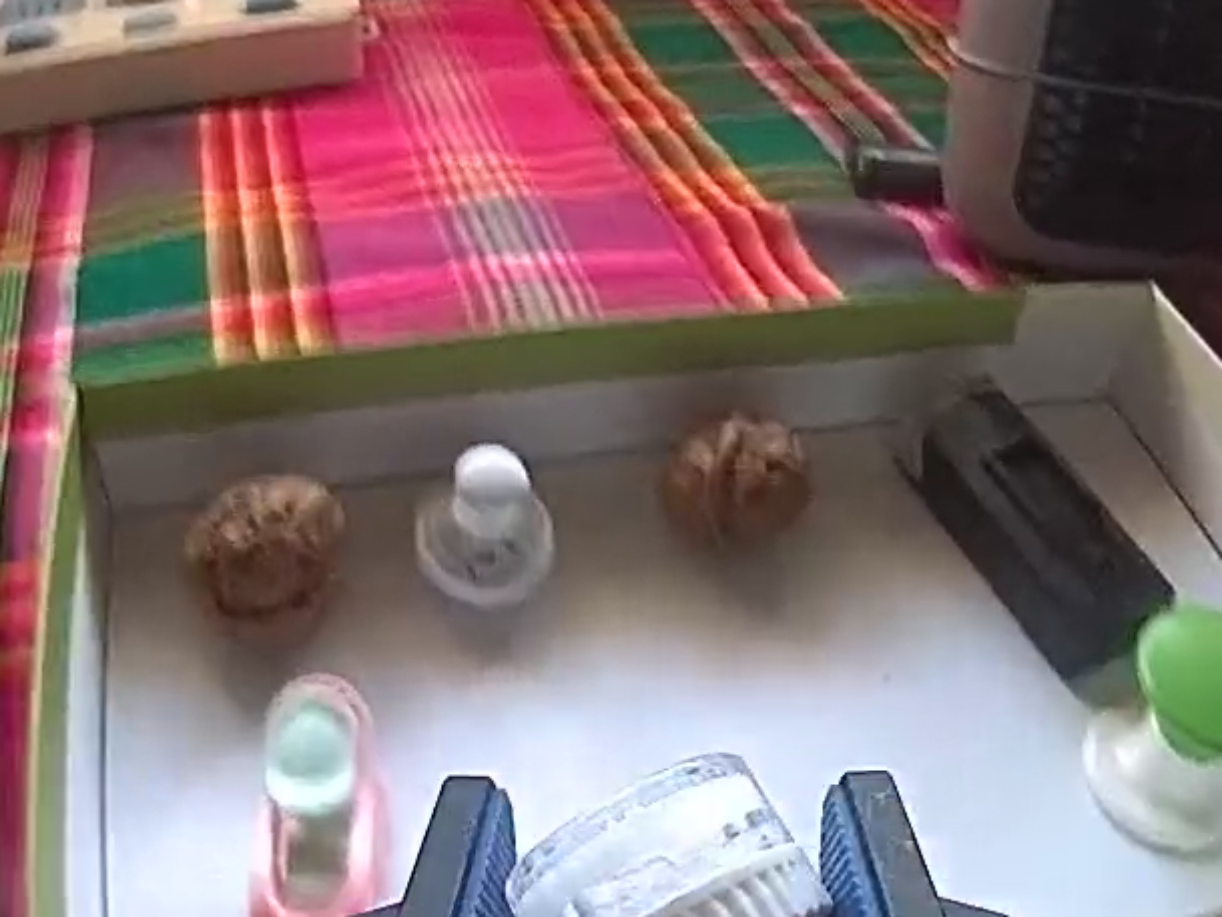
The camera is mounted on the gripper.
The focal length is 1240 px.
Input: Which way in the image would the black clip at (1036, 538) need to slide to cover the white lid at (675, 899), right or left?
A. left
B. right
Output: A
Input: Of the two upright gridlines in a rule-of-thirds overlay, which one, right or left, is more distant from the green-rimmed white tray at (825, 739)?
A. right
B. left
Output: B
Input: If a person has spotted the white lid at (675, 899), is looking leftward in the picture the right advice for finding the black clip at (1036, 538)?
A. no
B. yes
Output: A
